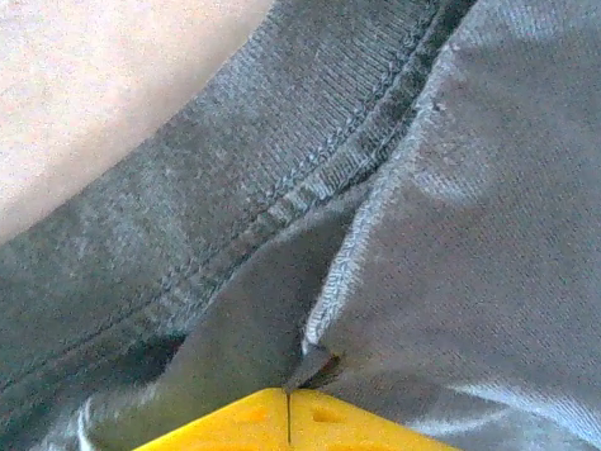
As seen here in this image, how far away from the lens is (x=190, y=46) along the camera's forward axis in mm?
90

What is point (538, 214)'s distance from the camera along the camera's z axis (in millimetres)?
95

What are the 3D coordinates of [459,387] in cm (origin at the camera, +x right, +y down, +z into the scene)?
(3.1, 3.2, 9.7)

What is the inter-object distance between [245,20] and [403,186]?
4.2 cm

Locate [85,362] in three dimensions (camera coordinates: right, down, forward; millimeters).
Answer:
(-41, 26, 92)

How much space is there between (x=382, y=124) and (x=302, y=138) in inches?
0.59

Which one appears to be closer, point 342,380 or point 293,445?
point 293,445

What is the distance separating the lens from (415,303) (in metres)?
0.092

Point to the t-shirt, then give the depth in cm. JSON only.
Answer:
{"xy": [547, 177], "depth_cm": 9.5}

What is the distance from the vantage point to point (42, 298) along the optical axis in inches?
3.59

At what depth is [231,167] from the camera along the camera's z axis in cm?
9.2

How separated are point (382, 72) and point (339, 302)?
4.2 centimetres

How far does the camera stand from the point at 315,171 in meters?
0.093

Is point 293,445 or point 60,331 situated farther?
point 60,331

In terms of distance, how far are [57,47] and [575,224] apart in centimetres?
10.2

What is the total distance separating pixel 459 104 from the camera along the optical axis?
88 millimetres

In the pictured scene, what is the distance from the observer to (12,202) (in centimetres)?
9.1
